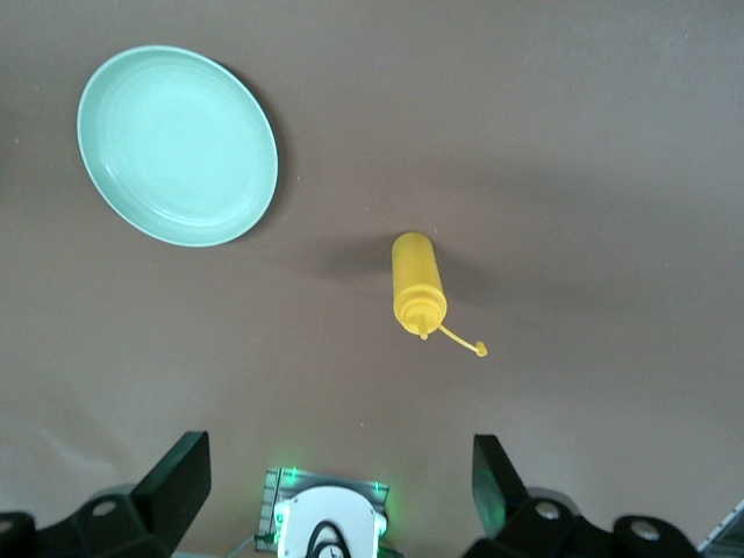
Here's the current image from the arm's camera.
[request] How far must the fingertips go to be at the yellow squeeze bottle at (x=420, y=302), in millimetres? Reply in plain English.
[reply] Straight-line range from the fingertips to the yellow squeeze bottle at (x=420, y=302): 237 millimetres.
